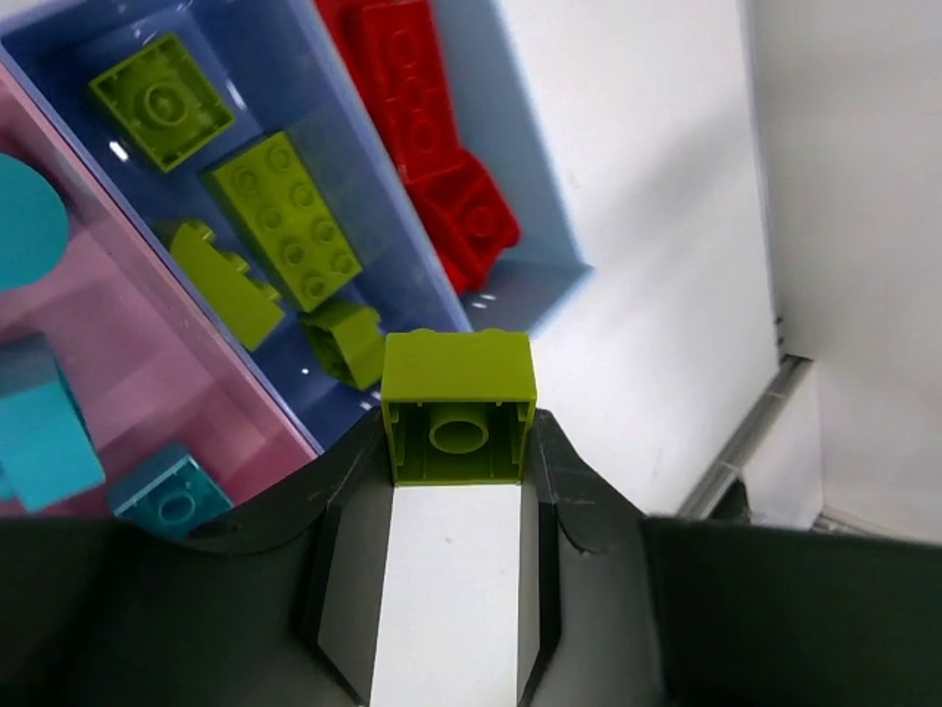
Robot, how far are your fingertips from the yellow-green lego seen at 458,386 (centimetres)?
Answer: 2.9 centimetres
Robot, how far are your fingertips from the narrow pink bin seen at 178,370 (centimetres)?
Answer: 13.5 centimetres
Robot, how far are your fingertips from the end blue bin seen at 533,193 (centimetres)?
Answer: 14.7 centimetres
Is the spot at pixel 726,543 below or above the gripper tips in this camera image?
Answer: below
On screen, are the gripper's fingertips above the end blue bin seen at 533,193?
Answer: no
